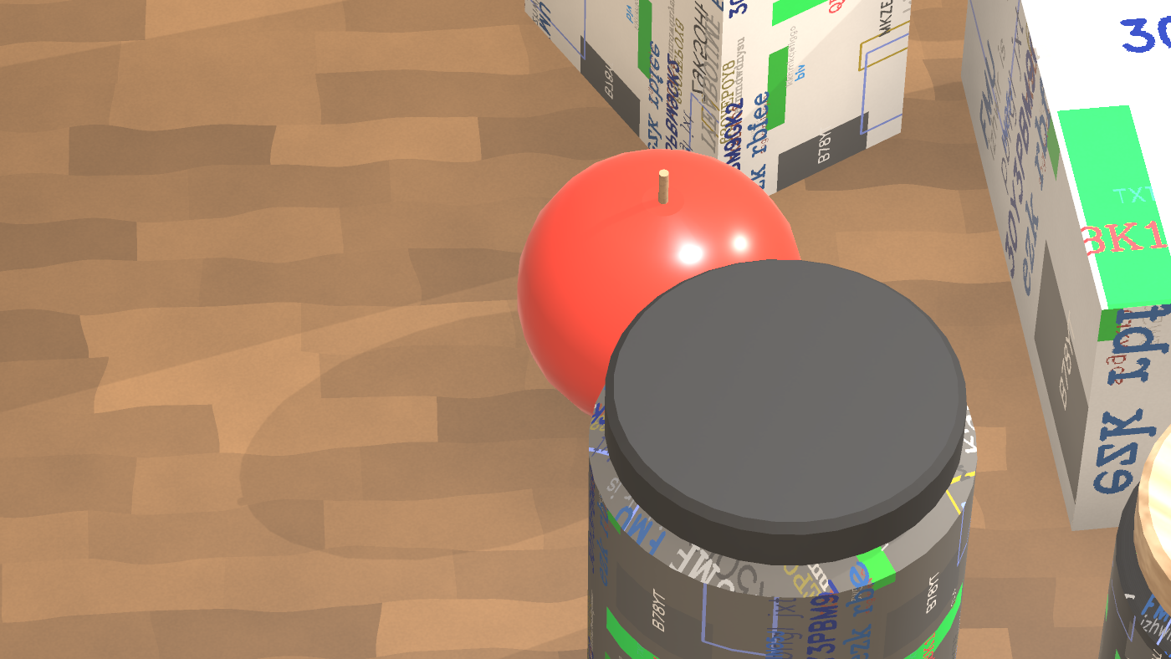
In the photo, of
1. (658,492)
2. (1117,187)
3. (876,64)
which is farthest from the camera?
(876,64)

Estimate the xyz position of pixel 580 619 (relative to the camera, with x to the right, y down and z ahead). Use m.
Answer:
(-0.001, 0.073, 1.146)

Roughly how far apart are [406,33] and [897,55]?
14.5 cm

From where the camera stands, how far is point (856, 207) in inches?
48.79

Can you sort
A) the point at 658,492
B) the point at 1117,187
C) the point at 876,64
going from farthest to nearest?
the point at 876,64
the point at 1117,187
the point at 658,492

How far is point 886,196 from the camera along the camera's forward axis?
124.2 centimetres

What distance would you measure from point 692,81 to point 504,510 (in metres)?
0.129

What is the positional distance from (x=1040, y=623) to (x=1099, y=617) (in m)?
0.015

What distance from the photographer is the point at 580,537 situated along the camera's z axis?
1.163 m

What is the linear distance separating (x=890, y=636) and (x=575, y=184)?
180mm

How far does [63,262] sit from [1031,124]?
26.4cm

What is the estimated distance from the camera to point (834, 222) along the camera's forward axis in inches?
48.64

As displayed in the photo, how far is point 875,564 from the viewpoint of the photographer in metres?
1.018

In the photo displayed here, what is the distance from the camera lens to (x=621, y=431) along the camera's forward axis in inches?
40.19

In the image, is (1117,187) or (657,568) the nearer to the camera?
(657,568)

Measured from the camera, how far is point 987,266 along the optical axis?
4.020 feet

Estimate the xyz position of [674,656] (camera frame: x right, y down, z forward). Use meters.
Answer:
(0.020, 0.075, 1.043)

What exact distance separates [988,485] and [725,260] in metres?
0.096

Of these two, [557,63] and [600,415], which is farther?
[557,63]

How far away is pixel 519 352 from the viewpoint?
3.951ft

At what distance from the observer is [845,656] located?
1.035 m

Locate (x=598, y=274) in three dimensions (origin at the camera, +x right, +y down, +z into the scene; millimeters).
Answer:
(3, -14, 1140)

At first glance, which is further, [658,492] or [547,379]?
[547,379]
